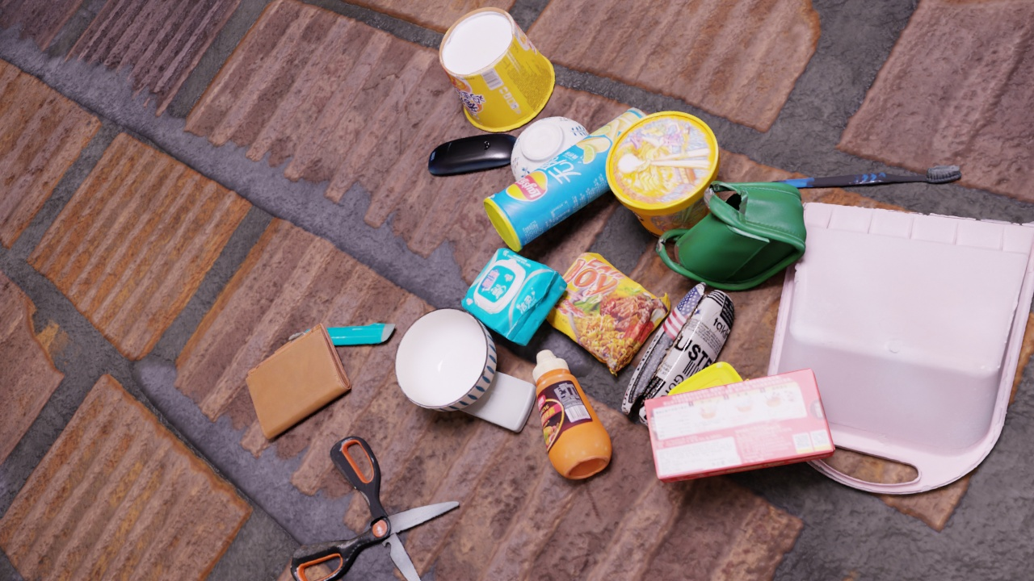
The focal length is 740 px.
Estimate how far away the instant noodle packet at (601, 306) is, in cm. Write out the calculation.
Opposite edges: (563, 274), (646, 339)
True span across the line of sight ≈ 11.9 cm
Span in pixels = √((646 - 563)² + (339 - 274)²) = 105 px
Depth = focal length × true span / span in pixels = 740 × 11.9 / 105 = 83.9 cm
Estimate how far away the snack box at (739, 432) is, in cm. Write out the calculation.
Opposite edges: (650, 444), (824, 412)
True span across the line of sight ≈ 15.9 cm
Span in pixels = √((824 - 650)² + (444 - 412)²) = 177 px
Depth = focal length × true span / span in pixels = 740 × 15.9 / 177 = 66.5 cm
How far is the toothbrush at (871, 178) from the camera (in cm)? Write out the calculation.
Opposite edges: (779, 180), (961, 173)
True span across the line of sight ≈ 19.5 cm
Span in pixels = √((961 - 779)² + (180 - 173)²) = 182 px
Depth = focal length × true span / span in pixels = 740 × 19.5 / 182 = 79.3 cm
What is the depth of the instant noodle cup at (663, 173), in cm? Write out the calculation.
Opposite edges: (659, 112), (659, 236)
True span across the line of sight ≈ 13.8 cm
Span in pixels = 236 - 112 = 124 px
Depth = focal length × true span / span in pixels = 740 × 13.8 / 124 = 82.4 cm
